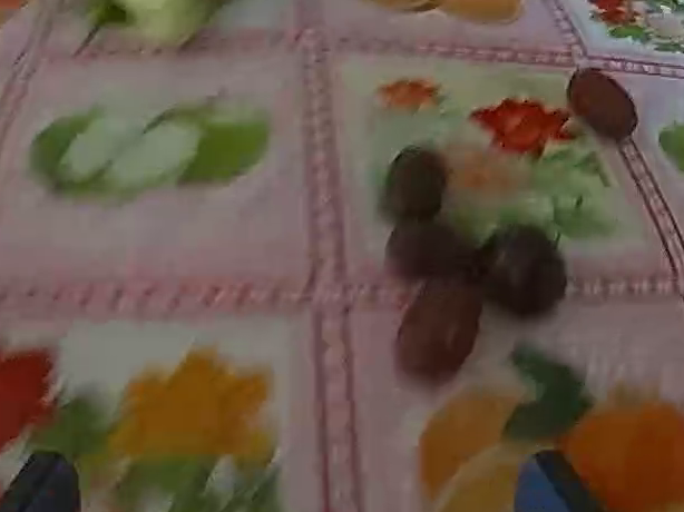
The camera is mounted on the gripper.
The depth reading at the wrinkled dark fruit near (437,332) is 173 mm.
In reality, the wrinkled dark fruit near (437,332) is 20 mm wide.
